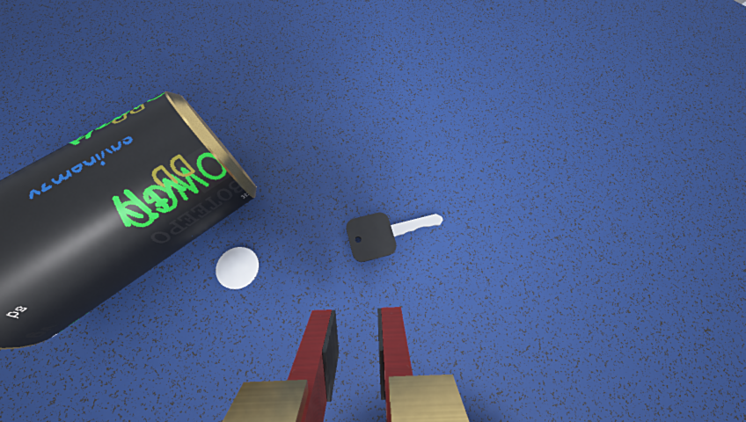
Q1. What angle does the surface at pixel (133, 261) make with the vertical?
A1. 9°.

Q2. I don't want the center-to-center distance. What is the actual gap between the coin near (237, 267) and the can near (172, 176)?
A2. 1.7 centimeters.

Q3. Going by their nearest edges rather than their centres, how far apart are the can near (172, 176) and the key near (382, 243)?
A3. 5.6 centimeters.

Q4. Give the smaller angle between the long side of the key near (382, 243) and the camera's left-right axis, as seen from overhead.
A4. 15°.

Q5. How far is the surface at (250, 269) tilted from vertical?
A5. 90°.

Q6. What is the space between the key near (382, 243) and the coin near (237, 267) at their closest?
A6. 5.5 centimeters.

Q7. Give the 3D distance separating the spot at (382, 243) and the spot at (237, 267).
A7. 8.7 centimeters.

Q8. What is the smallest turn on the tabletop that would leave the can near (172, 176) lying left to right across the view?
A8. 41°.

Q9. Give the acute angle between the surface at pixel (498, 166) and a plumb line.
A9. 90°.

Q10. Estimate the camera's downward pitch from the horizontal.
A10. 72°.

